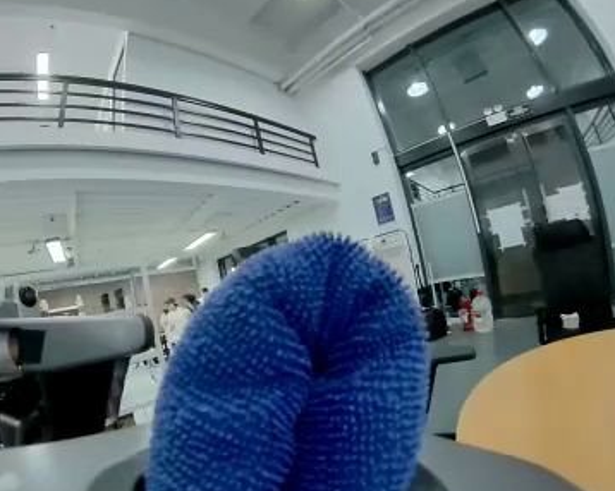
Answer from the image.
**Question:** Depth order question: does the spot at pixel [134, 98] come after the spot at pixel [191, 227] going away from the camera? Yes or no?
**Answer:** No.

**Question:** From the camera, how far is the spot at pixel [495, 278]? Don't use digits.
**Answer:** Ten feet.

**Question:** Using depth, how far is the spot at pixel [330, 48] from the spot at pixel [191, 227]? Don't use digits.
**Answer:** Thirteen feet.

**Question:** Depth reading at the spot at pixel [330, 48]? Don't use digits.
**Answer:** Twelve feet.

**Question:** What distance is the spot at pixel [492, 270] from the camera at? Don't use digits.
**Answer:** Ten feet.

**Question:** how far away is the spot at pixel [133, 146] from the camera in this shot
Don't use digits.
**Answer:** Seven feet.

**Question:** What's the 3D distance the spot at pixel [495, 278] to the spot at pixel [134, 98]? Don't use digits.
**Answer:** Sixteen feet.

